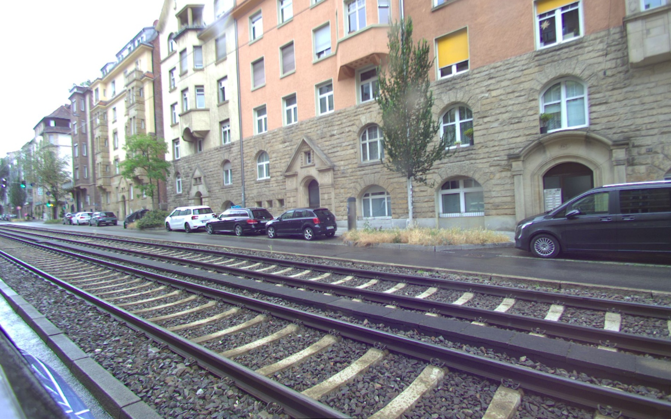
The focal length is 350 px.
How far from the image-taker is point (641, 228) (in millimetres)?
8079

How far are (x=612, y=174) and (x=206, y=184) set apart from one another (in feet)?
87.6

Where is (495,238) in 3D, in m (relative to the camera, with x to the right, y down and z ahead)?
(5.59, 0.99, 11.77)

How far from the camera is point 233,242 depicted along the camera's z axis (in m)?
16.0

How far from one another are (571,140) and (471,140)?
11.9ft

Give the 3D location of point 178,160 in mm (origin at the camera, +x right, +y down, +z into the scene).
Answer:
(-14535, -4438, 33287)

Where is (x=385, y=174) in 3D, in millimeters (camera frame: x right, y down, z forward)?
(2893, -1696, 18090)

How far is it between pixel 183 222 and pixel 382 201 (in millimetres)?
12872

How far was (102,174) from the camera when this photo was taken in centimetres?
4464

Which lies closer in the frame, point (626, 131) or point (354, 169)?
point (626, 131)

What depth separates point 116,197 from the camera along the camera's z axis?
44164 mm

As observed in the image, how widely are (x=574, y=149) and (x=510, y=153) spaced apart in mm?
2167

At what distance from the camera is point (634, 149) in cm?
1173

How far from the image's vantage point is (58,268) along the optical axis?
10.4 metres

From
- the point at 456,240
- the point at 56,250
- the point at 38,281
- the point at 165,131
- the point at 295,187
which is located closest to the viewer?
the point at 38,281

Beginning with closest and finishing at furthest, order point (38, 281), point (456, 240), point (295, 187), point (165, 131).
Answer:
point (38, 281) < point (456, 240) < point (295, 187) < point (165, 131)

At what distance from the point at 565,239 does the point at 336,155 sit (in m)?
13.1

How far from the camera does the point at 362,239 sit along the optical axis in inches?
531

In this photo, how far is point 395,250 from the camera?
12.3 meters

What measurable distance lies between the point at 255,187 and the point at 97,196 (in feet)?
123

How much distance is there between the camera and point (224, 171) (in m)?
28.5

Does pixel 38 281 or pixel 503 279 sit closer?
pixel 38 281

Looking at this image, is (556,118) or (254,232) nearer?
(556,118)
